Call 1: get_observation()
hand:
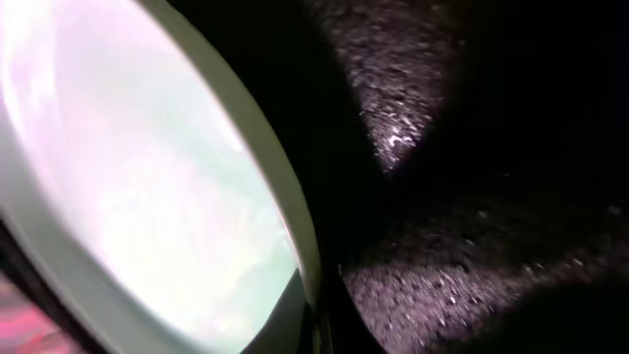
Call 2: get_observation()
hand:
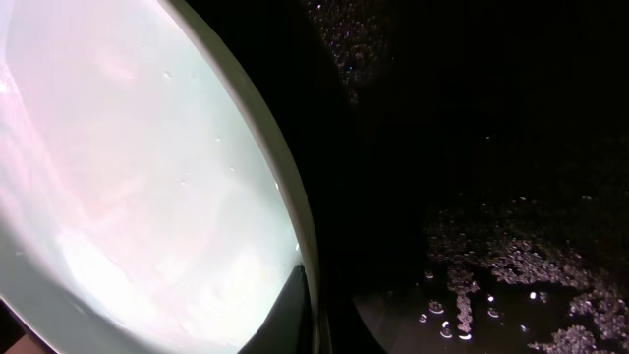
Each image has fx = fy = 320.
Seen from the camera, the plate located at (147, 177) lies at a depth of 0.12 meters.
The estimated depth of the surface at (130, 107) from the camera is 0.11 meters.
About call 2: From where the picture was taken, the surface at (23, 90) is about 0.13 meters away.
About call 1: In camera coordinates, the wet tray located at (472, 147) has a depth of 0.07 meters.
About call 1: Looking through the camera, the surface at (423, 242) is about 0.09 meters away.
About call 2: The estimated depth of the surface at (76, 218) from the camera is 0.15 meters.
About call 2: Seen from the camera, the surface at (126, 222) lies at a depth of 0.13 meters.
